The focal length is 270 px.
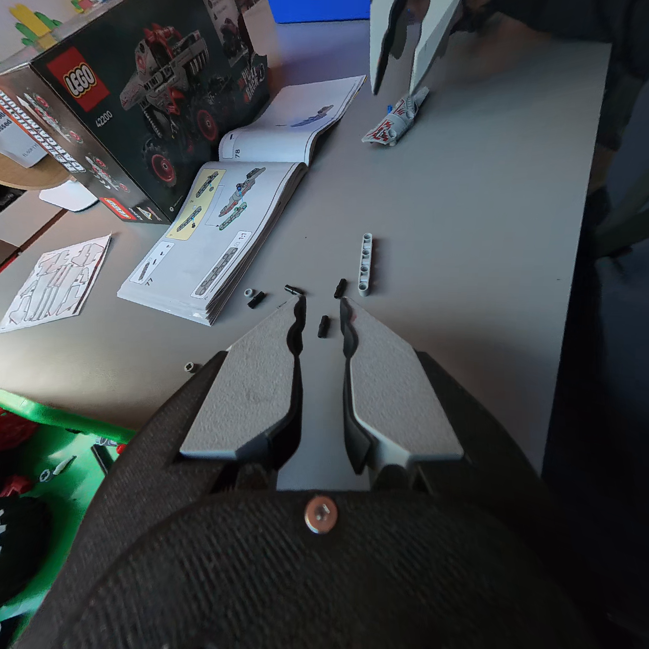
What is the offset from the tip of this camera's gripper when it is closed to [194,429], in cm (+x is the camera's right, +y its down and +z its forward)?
(-3.3, 4.2, -8.3)

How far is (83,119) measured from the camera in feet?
0.71

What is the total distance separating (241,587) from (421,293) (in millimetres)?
177

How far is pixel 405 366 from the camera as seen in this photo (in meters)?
0.09

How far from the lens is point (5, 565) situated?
5.66 inches

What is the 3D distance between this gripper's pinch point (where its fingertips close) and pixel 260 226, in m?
0.14

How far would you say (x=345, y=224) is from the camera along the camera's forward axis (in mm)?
238

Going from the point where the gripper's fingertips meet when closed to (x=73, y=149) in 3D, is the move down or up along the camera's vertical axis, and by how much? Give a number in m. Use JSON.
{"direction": "up", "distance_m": 0.143}

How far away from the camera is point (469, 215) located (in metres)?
0.21

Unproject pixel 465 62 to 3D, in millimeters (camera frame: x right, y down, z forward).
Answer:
(164, -305, 317)

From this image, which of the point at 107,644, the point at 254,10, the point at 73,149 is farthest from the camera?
the point at 254,10

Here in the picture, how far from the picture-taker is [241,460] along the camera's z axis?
63mm

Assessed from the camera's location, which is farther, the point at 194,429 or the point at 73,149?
the point at 73,149

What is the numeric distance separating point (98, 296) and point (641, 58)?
1.871 ft

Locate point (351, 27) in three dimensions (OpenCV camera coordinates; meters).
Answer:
(0.045, -0.505, 0.463)

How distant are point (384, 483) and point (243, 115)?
0.46 m

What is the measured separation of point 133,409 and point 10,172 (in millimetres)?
286

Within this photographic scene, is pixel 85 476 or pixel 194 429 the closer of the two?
pixel 194 429

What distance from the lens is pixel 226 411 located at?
0.241 ft

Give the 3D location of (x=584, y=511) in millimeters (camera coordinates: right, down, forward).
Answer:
(121, 87, 126)

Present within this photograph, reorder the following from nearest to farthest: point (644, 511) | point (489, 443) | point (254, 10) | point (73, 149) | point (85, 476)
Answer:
point (489, 443) → point (644, 511) → point (85, 476) → point (73, 149) → point (254, 10)

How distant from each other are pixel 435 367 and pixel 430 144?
0.26 meters

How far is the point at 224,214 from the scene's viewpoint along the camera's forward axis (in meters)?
0.28

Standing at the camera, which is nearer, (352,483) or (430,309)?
(352,483)

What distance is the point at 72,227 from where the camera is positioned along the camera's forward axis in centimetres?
36.1

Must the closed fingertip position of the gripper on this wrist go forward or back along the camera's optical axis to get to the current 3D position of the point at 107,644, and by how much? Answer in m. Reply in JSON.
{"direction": "back", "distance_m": 0.115}
